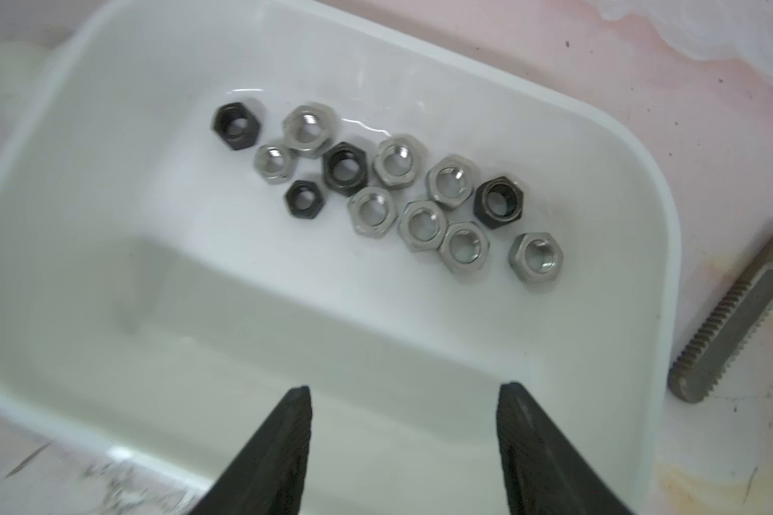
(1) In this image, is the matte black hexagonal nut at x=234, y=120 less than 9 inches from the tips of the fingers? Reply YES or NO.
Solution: YES
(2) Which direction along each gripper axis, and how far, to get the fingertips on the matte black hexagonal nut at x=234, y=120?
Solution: left: 3.7 inches, up: 1.7 inches and forward: 5.1 inches
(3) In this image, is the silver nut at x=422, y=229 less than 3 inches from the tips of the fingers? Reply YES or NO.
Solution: NO
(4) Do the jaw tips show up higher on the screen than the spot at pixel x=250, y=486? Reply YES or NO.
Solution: YES
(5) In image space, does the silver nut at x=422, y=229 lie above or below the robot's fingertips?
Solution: above
